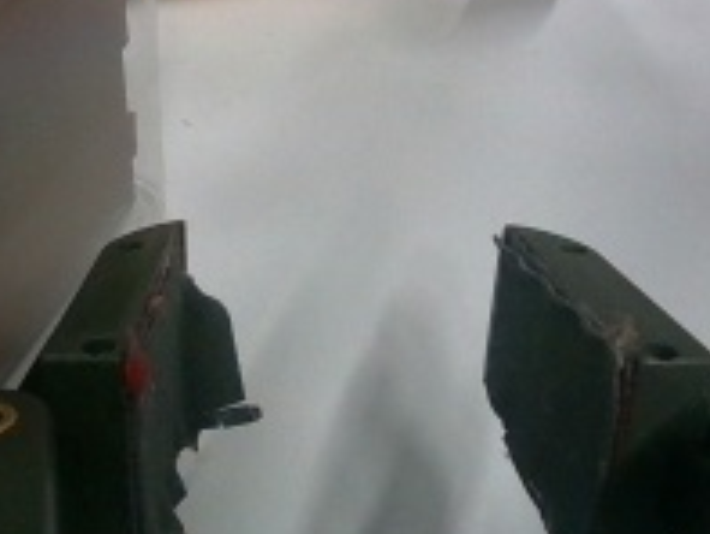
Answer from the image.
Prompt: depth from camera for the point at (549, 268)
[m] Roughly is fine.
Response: The point at (549, 268) sits about 0.09 m away.

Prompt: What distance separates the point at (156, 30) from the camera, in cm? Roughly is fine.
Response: Approximately 17 cm.

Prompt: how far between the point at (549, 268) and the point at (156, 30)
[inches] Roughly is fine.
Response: About 5 in.

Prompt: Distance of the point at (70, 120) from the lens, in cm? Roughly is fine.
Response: About 10 cm.

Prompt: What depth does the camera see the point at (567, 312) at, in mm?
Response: About 81 mm.

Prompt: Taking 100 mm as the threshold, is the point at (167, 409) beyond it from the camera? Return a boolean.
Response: False

